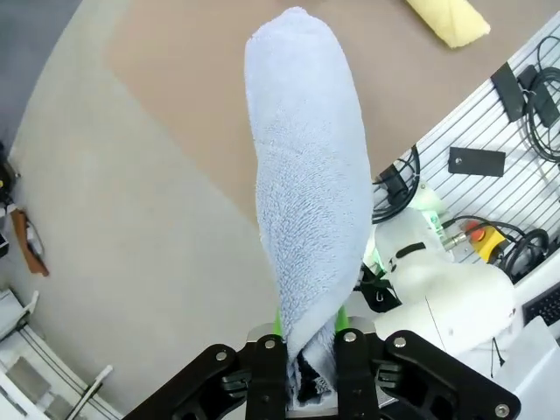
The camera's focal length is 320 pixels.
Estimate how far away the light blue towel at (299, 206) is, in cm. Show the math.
Physical size ≈ 5.3 cm
Opposite edges: (257, 211), (372, 200)
Apparent size = √((372 - 257)² + (211 - 200)²) = 116 px
Distance from the camera = focal length · physical size / apparent size = 320 · 5.3 / 116 = 14.6 cm
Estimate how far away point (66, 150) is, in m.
1.648
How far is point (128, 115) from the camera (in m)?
1.486
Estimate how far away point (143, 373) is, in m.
2.285
